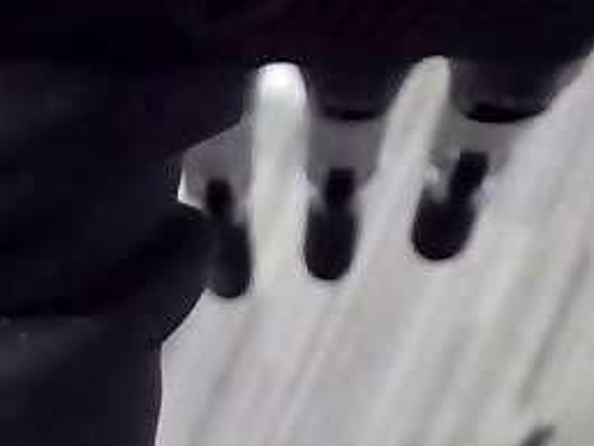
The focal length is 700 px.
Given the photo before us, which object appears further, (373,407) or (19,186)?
(373,407)

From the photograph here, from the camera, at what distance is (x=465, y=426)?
0.55m

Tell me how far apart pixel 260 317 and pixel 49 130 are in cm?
57.1

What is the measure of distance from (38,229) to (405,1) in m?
0.04

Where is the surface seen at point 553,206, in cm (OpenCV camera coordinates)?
(20.8, -1.1, 58.7)

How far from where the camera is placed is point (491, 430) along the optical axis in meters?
0.54

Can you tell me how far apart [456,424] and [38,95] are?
0.55 m

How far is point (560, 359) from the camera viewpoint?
1.799 feet

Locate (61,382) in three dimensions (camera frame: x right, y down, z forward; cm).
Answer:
(-2.1, 1.4, 6.1)

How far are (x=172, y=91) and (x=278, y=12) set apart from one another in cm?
1.5

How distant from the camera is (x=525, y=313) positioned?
56.6cm

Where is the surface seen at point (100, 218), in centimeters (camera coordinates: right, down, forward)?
(-1.7, 0.0, 6.0)

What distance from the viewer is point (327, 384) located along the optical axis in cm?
58.5

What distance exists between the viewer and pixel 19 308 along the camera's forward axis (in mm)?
60

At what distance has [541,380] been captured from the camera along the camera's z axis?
1.795 feet

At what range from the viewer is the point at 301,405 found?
584mm

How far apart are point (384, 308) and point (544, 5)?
52.6 centimetres

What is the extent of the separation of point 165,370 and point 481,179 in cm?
52.0

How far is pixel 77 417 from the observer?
64 mm

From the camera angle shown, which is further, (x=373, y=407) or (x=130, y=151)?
(x=373, y=407)
